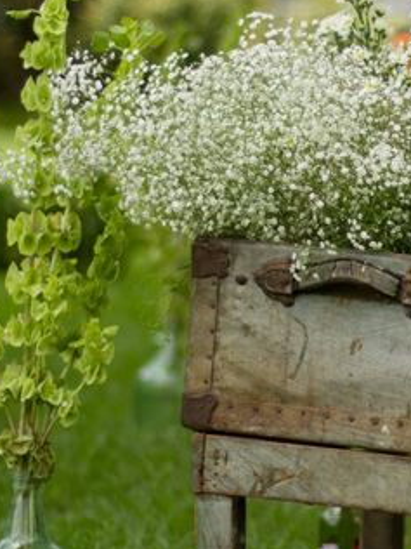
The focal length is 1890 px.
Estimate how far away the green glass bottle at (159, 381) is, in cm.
706.2
